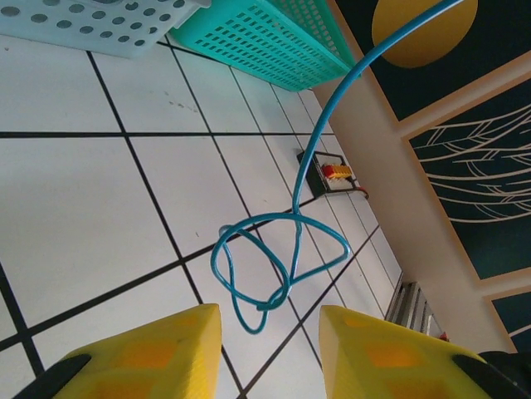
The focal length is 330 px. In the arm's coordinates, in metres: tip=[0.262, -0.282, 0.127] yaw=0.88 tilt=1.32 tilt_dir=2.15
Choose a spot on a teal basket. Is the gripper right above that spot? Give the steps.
Teal basket: at (288, 43)
Spot straight below the gripper: (73, 381)
Error right in the image ≈ 0.070 m
Error up in the image ≈ 0.348 m
Image right, in the arm's axes = (cos(yaw), sin(yaw)) = (cos(0.88), sin(0.88)) = (0.637, 0.771)
Image up, in the arm's axes = (-sin(yaw), cos(yaw)) = (-0.771, 0.637)
Move = error right * image right + error up * image up = 0.070 * (0.637, 0.771) + 0.348 * (-0.771, 0.637) = (-0.224, 0.276) m
New position = tip + move = (0.262, -0.282) + (-0.224, 0.276) = (0.038, -0.006) m
Length of the move = sqrt((-0.224)^2 + 0.276^2) = 0.355 m
Lined up (within 0.02 m)? 0.355 >= 0.02, so no
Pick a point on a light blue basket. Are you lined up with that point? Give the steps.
Light blue basket: at (122, 28)
Spot straight below the gripper: (73, 381)
Error right in the image ≈ -0.067 m, after correcting for the viewing angle (in raw pixels, the point is right of the landing spot)
Error up in the image ≈ 0.204 m
Image right, in the arm's axes = (cos(yaw), sin(yaw)) = (cos(0.88), sin(0.88)) = (0.637, 0.771)
Image up, in the arm's axes = (-sin(yaw), cos(yaw)) = (-0.771, 0.637)
Move = error right * image right + error up * image up = -0.067 * (0.637, 0.771) + 0.204 * (-0.771, 0.637) = (-0.200, 0.078) m
New position = tip + move = (0.262, -0.282) + (-0.200, 0.078) = (0.062, -0.204) m
Length of the move = sqrt((-0.200)^2 + 0.078^2) = 0.215 m
Lined up (within 0.02 m)? 0.215 >= 0.02, so no
